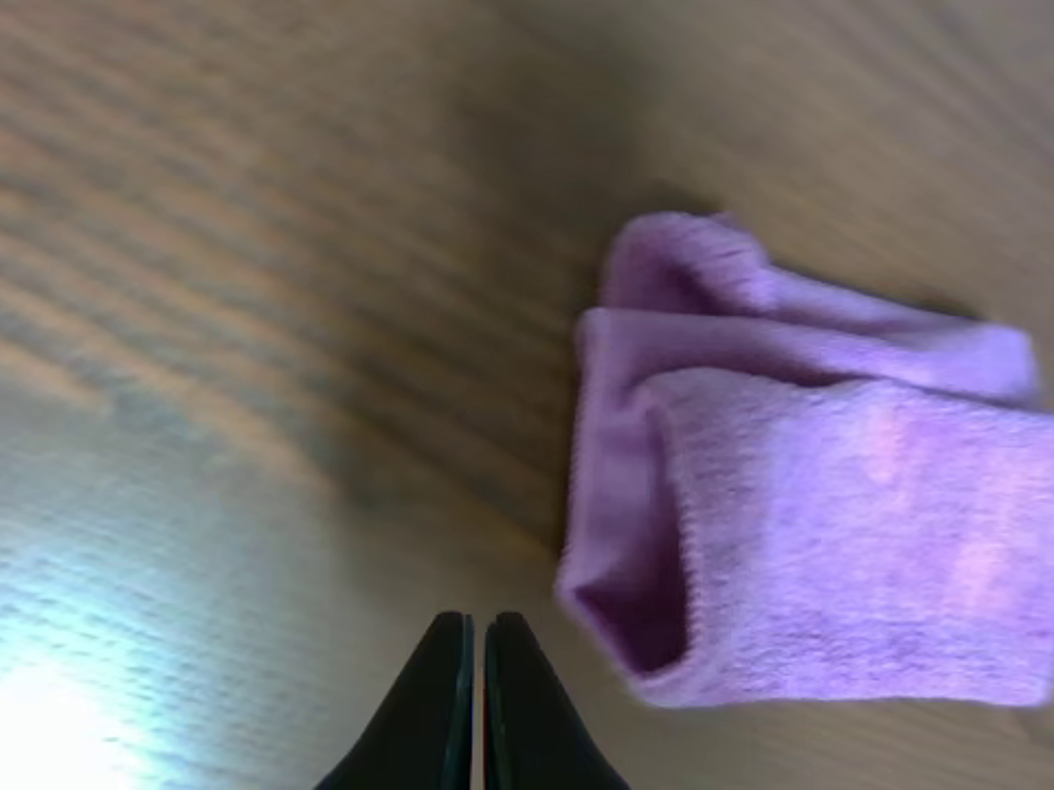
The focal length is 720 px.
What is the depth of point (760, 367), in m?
0.183
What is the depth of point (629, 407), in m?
0.179
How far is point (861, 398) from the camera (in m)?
0.180
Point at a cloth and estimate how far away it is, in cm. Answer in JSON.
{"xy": [833, 483], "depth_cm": 18.1}
